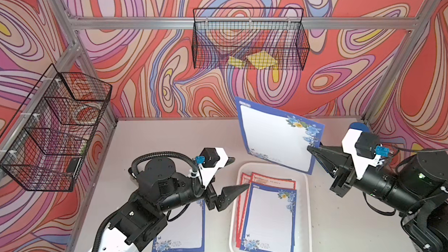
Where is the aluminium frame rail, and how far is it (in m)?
(75, 22), 0.890 m
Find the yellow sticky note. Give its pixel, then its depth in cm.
(260, 59), 92.6 cm
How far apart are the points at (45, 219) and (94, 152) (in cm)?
34.7
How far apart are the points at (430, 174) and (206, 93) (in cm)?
91.1
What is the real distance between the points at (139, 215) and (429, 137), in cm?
92.7
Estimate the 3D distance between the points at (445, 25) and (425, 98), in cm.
22.7
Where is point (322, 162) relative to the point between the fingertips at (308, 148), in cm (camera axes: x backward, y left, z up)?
0.6, -2.8, -2.7
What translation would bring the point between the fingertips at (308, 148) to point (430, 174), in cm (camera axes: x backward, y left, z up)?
15.4, -12.9, -3.5
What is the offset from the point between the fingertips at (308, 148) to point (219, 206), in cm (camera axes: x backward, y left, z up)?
-2.9, 17.8, -12.2
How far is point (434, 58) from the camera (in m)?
0.85
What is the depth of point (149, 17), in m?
0.91
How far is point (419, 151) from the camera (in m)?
0.40
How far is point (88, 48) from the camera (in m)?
0.99
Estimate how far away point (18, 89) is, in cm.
71.0
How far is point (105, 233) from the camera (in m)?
0.48
